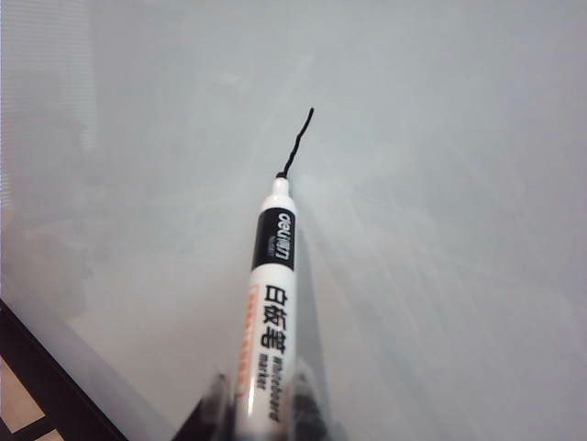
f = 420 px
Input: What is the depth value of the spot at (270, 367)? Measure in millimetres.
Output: 90
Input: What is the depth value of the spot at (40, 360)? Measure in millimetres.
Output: 468
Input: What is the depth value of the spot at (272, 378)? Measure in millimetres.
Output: 89
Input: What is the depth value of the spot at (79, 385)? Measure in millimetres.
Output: 419
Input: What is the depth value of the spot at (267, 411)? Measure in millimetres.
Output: 82
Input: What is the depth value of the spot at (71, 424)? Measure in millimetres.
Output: 395
